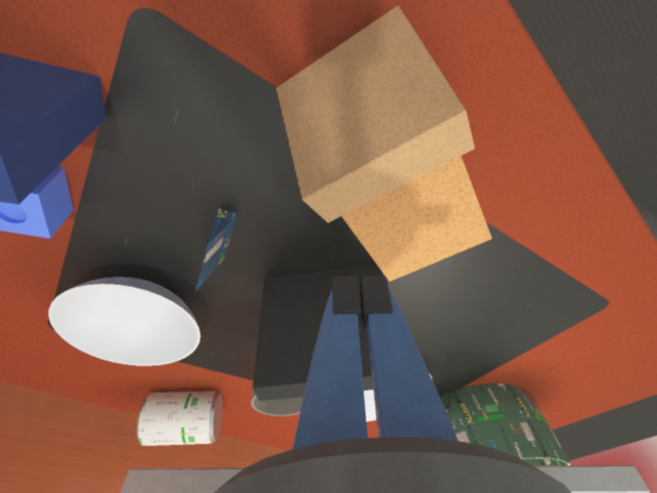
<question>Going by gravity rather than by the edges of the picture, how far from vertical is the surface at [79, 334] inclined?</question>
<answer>~31 degrees.</answer>
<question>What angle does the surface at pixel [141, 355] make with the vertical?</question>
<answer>~30 degrees.</answer>
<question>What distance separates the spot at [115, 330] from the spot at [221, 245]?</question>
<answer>~21.1 cm.</answer>
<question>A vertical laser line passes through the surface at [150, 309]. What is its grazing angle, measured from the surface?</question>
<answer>~90 degrees.</answer>
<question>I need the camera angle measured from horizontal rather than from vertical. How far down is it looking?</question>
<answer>~48 degrees.</answer>
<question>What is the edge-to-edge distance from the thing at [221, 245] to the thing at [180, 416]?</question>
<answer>~28.1 cm.</answer>
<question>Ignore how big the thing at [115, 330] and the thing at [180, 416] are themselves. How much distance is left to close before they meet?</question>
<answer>~12.8 cm.</answer>
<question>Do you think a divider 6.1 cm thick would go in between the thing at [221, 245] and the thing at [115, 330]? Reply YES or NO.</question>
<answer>NO.</answer>
